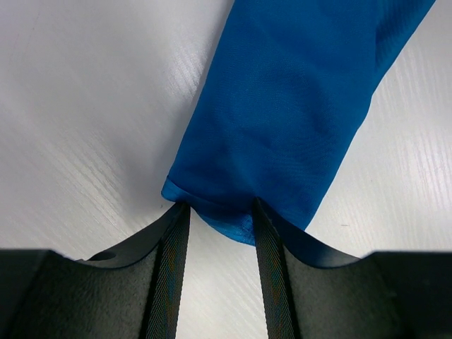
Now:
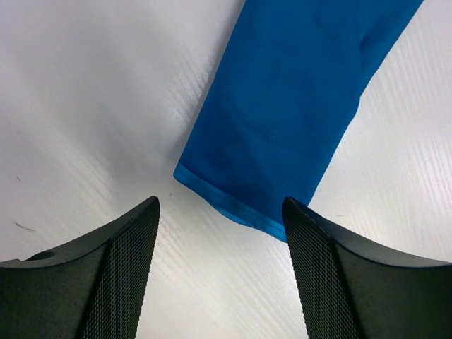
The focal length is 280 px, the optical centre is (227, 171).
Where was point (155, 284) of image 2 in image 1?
hidden
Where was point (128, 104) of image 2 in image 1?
[111, 104]
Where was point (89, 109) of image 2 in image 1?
[65, 110]
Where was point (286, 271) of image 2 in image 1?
hidden
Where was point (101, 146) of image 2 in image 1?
[80, 152]
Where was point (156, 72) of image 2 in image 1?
[145, 66]
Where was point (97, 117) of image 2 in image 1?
[74, 119]
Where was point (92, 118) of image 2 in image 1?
[68, 120]
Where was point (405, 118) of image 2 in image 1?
[419, 121]
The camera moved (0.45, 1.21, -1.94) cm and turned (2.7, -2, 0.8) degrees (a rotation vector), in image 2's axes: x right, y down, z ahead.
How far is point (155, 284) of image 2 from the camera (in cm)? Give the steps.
Same point in image 1: hidden, so can't triangulate
Depth ≈ 18.5 cm
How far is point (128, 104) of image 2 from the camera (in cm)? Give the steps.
Same point in image 1: (111, 104)
Lens distortion: small
With the camera's turn undone = (111, 104) rotated by (-2.7, 2, -0.8) degrees = (123, 120)
Parallax in y = 120 - 104 = 16 px
Pixels from centre = 120 - 171 = -51 px
Depth = (focal length * move down - pixels from centre * move ahead) / parallax = (280 * 1.21 - (-51) * (-1.94)) / 16 = (338.8 - 98.94) / 16 = 239.86 / 16 = 15.0 cm
